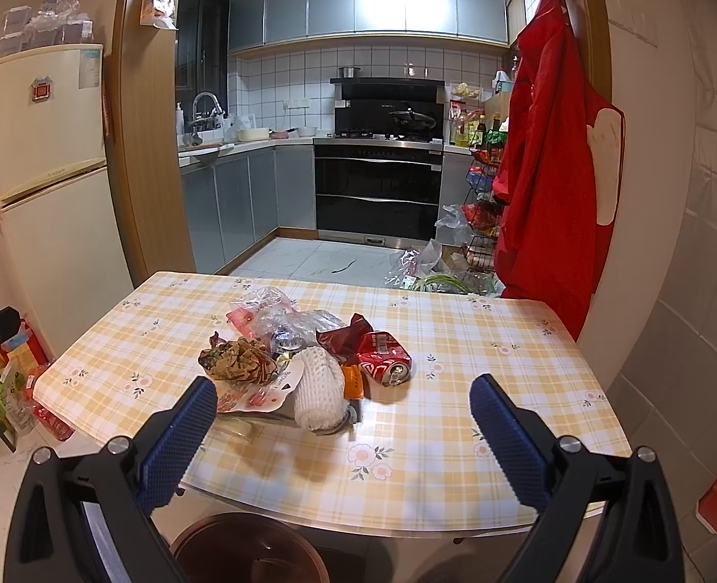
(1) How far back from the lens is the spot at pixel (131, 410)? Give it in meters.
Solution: 0.419 meters
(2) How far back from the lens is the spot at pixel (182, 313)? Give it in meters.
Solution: 0.684 meters
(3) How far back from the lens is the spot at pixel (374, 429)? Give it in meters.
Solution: 0.444 meters
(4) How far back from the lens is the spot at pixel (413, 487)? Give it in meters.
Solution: 0.356 meters
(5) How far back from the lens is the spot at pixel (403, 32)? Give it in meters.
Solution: 1.699 meters
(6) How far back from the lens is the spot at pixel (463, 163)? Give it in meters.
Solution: 1.866 meters
